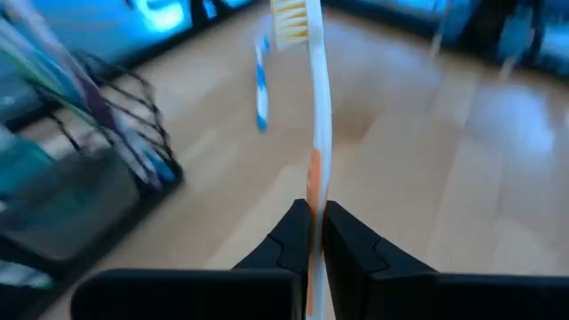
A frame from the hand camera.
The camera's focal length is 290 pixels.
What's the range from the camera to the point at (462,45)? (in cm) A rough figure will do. 46 cm
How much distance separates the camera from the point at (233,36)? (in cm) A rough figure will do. 44 cm
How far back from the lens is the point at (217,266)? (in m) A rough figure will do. 0.21 m
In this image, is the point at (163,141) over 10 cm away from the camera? yes
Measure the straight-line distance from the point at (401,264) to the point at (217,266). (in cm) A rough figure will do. 18 cm
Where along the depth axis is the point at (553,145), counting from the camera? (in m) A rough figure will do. 0.33 m
